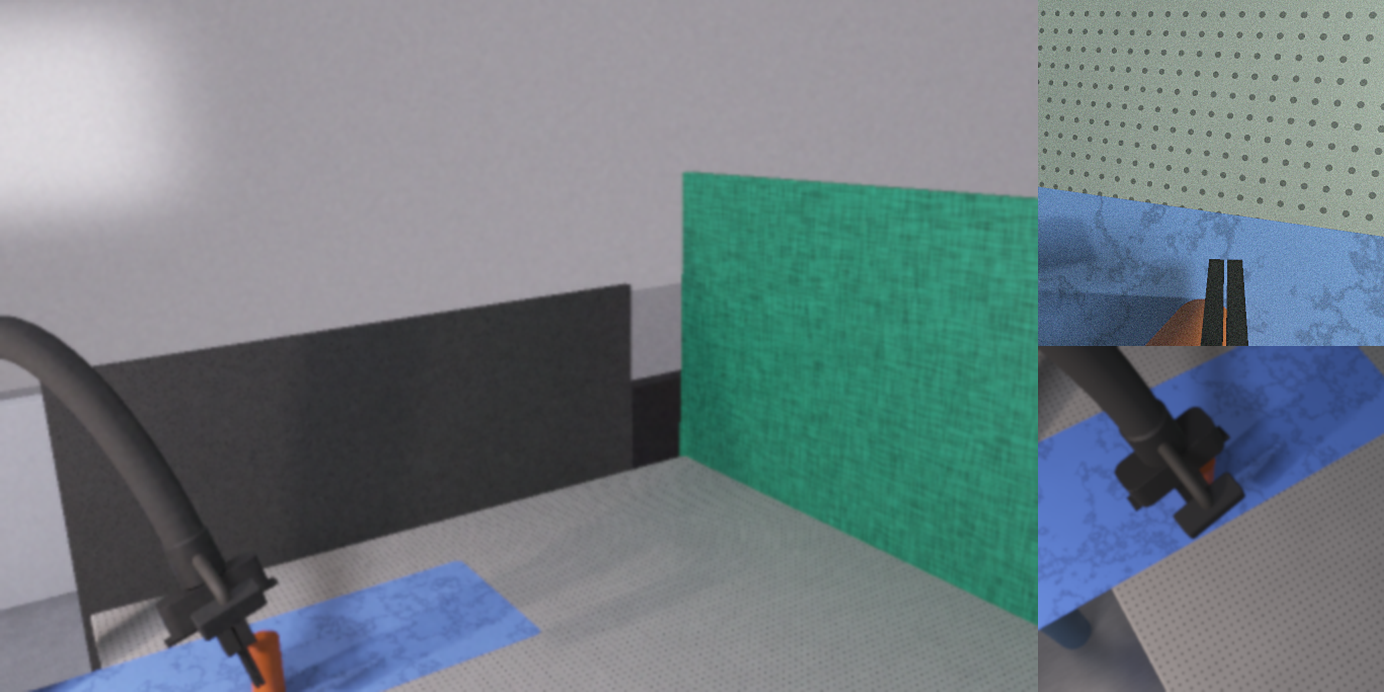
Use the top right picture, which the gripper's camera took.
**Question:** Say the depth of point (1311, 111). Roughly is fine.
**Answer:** 155 millimetres

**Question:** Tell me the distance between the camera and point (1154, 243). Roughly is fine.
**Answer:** 180 millimetres

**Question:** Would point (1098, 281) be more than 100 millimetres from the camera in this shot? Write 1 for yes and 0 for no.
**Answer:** 1

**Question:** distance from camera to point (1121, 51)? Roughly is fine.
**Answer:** 183 millimetres

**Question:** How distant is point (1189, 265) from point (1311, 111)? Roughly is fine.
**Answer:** 97 millimetres

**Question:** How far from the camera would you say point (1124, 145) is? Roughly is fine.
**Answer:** 184 millimetres

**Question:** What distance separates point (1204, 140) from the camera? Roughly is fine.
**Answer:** 171 millimetres

